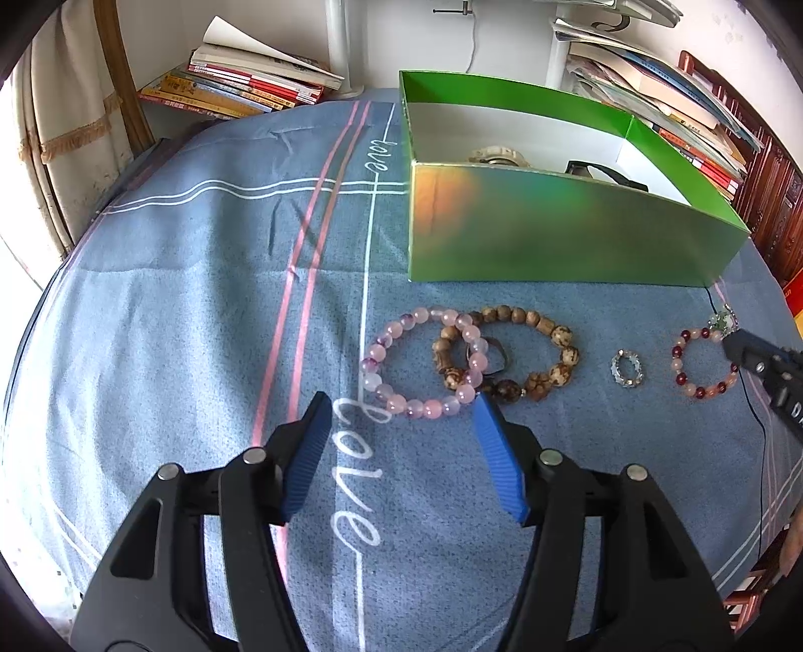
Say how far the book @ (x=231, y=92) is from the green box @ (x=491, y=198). 42.2 cm.
